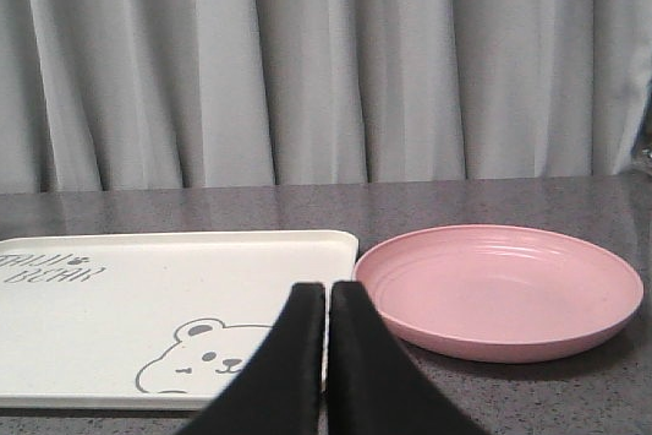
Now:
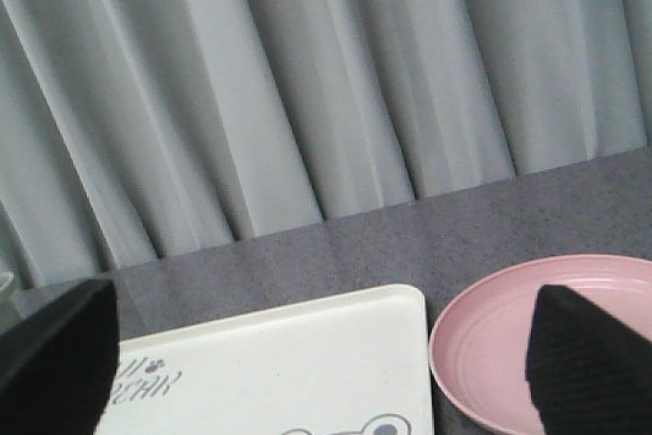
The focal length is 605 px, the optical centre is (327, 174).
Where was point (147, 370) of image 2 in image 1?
[70, 263]
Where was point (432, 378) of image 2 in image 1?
hidden
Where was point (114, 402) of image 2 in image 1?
[29, 281]
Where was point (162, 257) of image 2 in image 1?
[106, 190]
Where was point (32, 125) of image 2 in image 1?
[11, 29]
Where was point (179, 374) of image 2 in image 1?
[102, 269]
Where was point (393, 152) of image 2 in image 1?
[356, 132]
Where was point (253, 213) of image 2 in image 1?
[209, 164]
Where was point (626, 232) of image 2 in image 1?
[556, 228]
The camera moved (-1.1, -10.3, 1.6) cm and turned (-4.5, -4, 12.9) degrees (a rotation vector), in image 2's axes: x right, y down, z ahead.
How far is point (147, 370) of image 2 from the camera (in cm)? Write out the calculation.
Match in image 1: (70, 263)
Lens distortion: small
With the camera's turn undone = (70, 263) rotated by (4.5, 4, -12.9) degrees = (141, 262)
Disparity in y = 262 − 370 = -108 px
Pixels from centre = 262 − 174 = 88 px
Depth = (focal length × move down − pixels from centre × move ahead) ÷ disparity = (605 × (-10.3) − 88 × 1.6) ÷ (-108) = (-6231.5 − 140.8) ÷ (-108) = -6372.3 ÷ (-108) = 59.0 cm
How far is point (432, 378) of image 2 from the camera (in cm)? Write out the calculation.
Match in image 1: hidden, so can't triangulate
Estimated depth ≈ 45.7 cm
